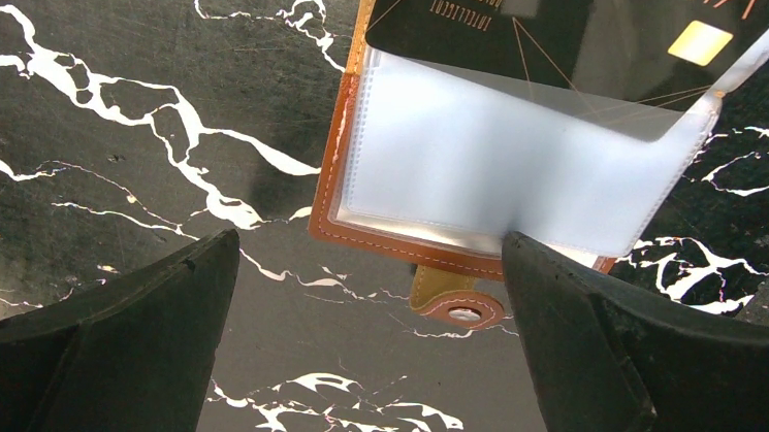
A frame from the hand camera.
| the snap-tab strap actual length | 35mm. |
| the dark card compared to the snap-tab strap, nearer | The dark card. |
